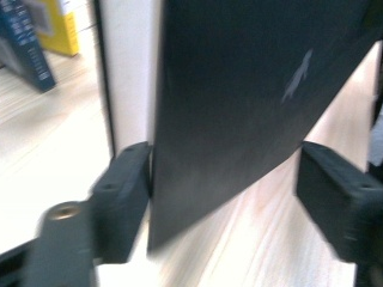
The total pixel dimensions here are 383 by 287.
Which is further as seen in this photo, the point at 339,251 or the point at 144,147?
the point at 144,147

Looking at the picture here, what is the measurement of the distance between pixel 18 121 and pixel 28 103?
0.020 metres

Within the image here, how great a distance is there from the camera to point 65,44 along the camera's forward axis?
0.832 feet

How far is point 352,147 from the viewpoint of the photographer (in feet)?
0.803

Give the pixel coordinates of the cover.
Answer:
(234,102)

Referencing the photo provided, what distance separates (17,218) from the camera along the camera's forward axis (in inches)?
6.17

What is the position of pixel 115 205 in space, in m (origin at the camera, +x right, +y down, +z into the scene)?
(-0.020, 0.016, 0.069)

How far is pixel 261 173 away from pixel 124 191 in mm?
140

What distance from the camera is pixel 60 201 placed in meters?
0.167

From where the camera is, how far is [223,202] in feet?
0.577

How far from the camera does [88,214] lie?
0.217 feet

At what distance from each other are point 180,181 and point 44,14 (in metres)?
0.227

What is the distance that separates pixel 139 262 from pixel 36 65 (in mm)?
165

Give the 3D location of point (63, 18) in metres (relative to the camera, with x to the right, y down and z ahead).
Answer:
(-0.115, -0.113, 0.238)

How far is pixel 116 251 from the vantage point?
73 millimetres

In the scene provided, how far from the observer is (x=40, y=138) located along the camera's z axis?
0.194 m

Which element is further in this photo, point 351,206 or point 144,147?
point 144,147

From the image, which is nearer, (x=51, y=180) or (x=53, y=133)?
(x=51, y=180)
